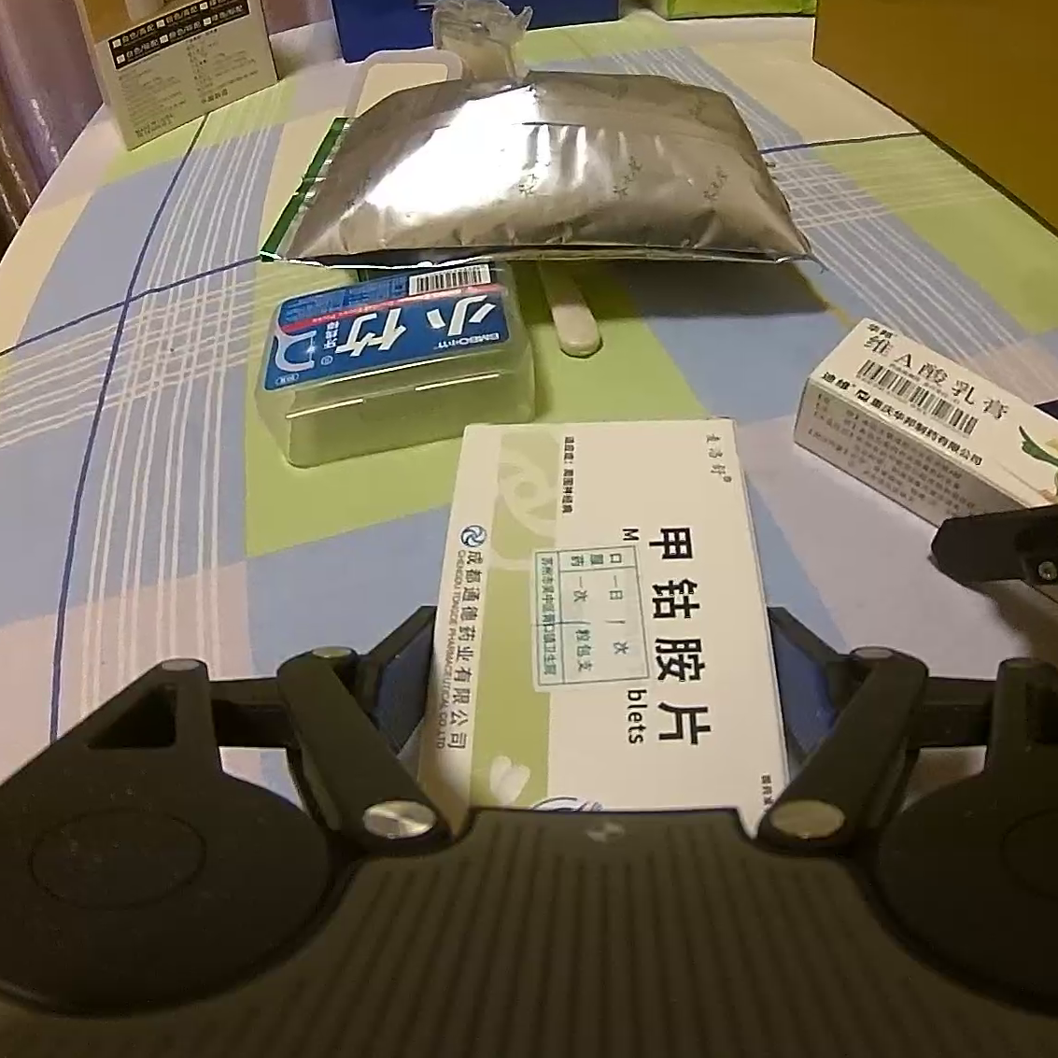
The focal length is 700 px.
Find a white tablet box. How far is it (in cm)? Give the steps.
Position in the image: (610, 612)
Edges: (435, 618), (768, 625)
Span in pixels = sqrt((768 - 435)**2 + (625 - 618)**2) = 333 px
Physical span ~ 6.8 cm
Distance = focal length * physical span / span in pixels = 700 * 6.8 / 333 = 14.3 cm
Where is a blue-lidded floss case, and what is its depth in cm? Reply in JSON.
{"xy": [400, 364], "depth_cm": 18.9}
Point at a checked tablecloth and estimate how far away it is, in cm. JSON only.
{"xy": [143, 416], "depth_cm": 22.3}
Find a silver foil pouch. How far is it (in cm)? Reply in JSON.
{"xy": [554, 173], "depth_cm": 21.5}
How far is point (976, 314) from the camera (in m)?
0.248
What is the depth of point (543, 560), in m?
0.148
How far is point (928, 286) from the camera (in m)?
0.259
